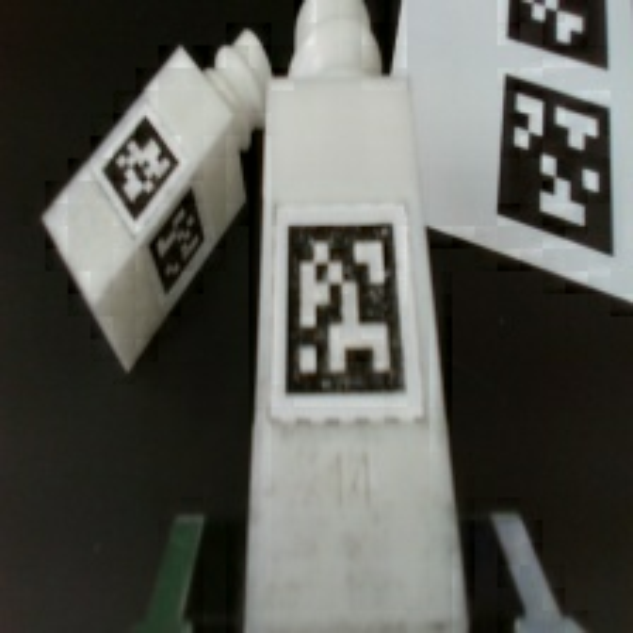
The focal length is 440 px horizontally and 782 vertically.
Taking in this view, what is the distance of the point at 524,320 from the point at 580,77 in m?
0.085

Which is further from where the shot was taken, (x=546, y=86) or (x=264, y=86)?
(x=546, y=86)

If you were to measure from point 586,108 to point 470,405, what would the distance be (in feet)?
0.349

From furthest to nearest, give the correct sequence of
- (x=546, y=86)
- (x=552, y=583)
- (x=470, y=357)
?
1. (x=546, y=86)
2. (x=470, y=357)
3. (x=552, y=583)

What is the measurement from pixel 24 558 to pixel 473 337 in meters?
0.170

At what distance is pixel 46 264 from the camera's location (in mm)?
189

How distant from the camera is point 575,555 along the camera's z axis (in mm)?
153

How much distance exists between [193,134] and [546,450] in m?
0.146

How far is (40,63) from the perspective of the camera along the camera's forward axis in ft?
0.732

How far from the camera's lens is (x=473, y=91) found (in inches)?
8.34

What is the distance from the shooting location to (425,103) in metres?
0.210

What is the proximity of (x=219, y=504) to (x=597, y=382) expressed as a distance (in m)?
0.144

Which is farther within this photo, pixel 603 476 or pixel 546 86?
pixel 546 86

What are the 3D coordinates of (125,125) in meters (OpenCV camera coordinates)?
(-0.074, -0.040, 0.170)

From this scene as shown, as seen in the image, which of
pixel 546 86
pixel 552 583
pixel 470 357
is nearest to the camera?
pixel 552 583

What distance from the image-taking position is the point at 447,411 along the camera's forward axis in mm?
168

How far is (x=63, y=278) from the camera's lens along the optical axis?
18.7cm

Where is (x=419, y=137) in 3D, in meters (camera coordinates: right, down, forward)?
(0.045, -0.045, 0.204)

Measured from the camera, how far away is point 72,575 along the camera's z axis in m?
0.153

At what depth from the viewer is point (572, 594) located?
0.150 meters

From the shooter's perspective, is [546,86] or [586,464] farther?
[546,86]

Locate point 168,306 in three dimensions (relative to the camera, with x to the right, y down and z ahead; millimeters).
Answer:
(-61, -1, 179)

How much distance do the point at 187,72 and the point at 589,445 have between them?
17.1 centimetres
